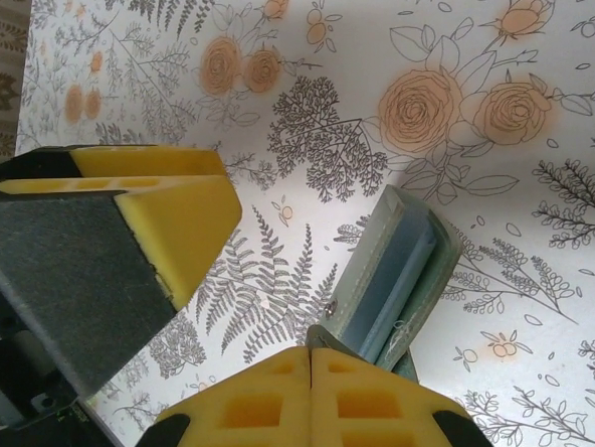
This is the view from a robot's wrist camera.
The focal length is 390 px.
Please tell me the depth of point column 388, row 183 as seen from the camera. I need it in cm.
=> Approximately 19.2 cm.
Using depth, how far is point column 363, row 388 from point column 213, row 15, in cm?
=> I'd say 27.3 cm.
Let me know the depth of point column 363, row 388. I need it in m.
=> About 0.071 m.
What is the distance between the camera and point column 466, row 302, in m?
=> Maybe 0.170 m.
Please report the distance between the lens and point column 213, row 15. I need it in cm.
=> Somewhere near 26.9 cm.
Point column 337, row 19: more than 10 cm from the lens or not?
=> yes
